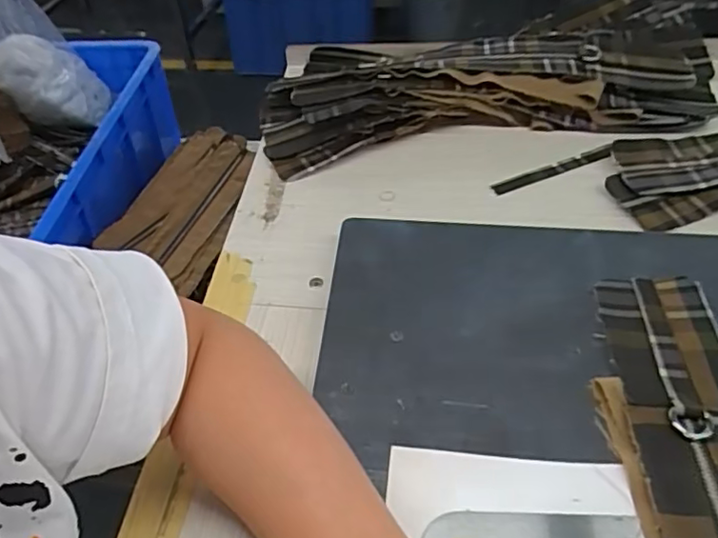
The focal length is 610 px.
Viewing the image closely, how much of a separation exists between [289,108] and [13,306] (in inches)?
18.20

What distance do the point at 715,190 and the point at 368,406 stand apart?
1.227ft

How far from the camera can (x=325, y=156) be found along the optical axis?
618mm

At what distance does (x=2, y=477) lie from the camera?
0.844 ft

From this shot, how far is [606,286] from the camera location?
47.2cm

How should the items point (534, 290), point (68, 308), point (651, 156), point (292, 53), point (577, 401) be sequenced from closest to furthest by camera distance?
point (68, 308) → point (577, 401) → point (534, 290) → point (651, 156) → point (292, 53)

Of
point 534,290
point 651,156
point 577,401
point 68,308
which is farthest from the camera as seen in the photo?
point 651,156

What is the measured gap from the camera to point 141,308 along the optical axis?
32.5cm

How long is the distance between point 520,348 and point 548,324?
0.100ft

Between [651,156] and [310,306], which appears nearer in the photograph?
[310,306]

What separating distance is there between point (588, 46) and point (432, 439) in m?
0.473

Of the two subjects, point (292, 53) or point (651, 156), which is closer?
point (651, 156)

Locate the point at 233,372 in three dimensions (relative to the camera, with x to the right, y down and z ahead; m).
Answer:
(-0.073, 0.060, 0.353)

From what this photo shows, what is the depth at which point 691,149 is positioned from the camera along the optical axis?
586 mm

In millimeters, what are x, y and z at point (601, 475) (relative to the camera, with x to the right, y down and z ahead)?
(141, 120, 380)

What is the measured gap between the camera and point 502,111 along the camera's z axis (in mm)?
638

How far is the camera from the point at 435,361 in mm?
432

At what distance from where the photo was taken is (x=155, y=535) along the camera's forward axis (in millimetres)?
380

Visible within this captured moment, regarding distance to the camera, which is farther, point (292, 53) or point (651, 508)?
point (292, 53)

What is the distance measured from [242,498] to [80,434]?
0.091 meters

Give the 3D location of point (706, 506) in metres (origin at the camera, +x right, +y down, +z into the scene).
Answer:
(0.189, 0.129, 0.361)

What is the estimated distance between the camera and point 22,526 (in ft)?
0.926

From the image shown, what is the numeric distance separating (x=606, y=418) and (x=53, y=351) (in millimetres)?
324
